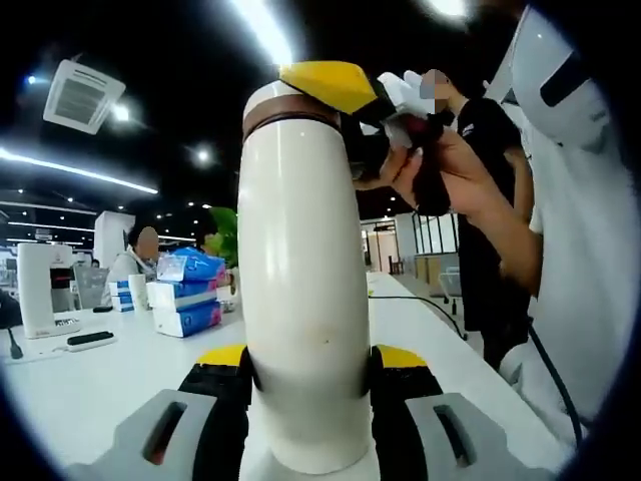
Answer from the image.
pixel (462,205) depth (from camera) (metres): 0.166
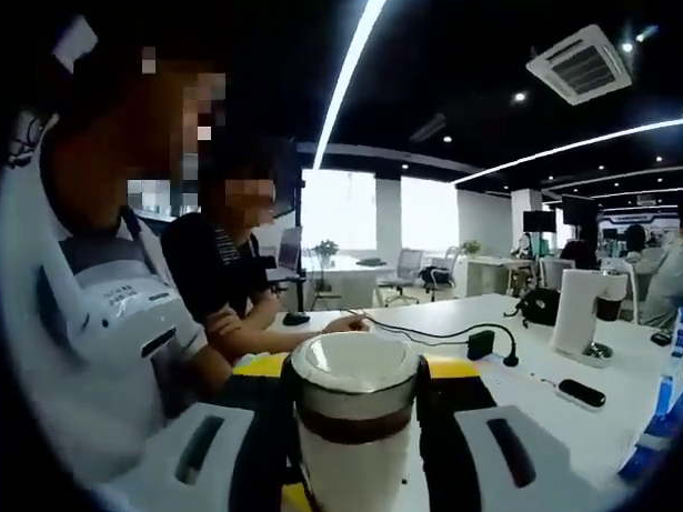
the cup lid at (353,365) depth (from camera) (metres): 0.094
